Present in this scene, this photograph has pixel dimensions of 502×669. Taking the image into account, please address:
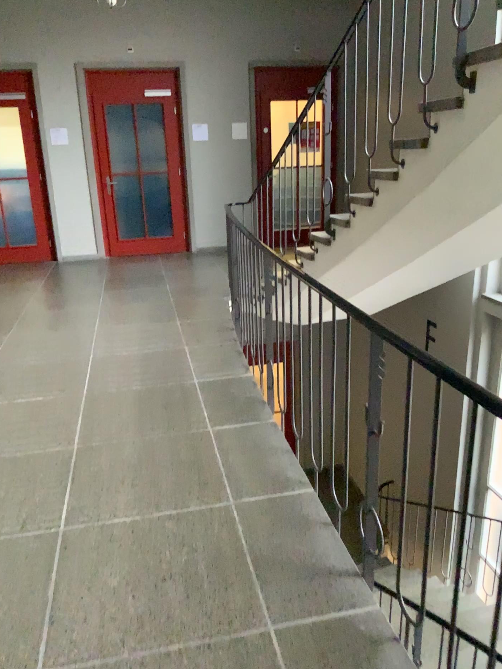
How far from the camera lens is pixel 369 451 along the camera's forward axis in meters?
1.79

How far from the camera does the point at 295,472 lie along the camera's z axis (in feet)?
8.65

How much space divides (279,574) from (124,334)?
118 inches

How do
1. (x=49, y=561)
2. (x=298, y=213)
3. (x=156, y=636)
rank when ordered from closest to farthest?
(x=156, y=636) → (x=49, y=561) → (x=298, y=213)

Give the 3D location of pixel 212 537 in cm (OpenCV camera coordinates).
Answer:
(-15, 78, 221)

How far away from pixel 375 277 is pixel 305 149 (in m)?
1.09

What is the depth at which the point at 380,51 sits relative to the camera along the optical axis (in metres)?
3.02

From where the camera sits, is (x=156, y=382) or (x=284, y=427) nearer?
(x=284, y=427)

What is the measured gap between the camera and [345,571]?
2004 mm

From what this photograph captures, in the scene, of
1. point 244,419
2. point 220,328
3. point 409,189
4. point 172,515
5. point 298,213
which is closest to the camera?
point 172,515

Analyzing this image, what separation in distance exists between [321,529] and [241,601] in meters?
0.48

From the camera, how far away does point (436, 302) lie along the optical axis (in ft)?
15.2

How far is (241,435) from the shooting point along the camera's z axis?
2.99 m

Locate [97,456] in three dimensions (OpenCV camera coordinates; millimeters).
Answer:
(-749, 597, 2786)

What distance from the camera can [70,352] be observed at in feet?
13.9

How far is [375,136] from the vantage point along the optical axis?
3077 millimetres

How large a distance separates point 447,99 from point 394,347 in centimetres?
142

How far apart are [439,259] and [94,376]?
94.7 inches

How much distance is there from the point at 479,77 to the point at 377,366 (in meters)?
1.33

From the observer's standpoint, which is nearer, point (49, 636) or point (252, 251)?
point (49, 636)

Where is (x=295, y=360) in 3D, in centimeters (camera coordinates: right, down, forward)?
(21, 12, 268)

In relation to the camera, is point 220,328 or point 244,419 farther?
point 220,328

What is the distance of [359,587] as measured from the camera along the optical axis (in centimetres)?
194
